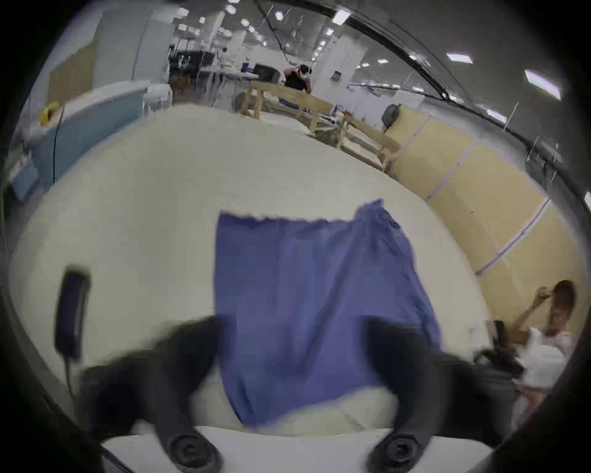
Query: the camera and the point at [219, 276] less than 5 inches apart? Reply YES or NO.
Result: NO
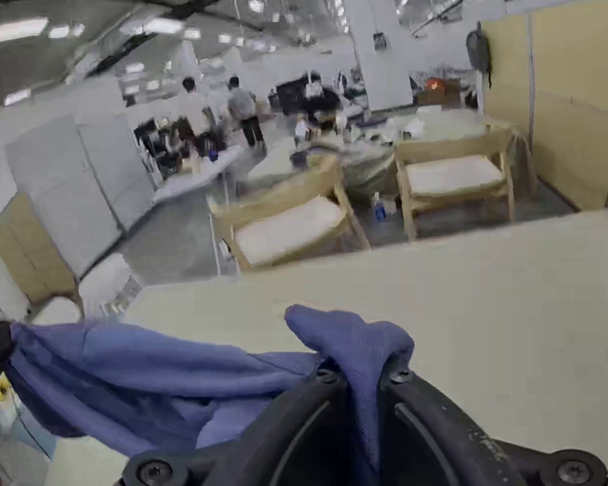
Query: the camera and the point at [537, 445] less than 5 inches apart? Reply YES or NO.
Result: NO
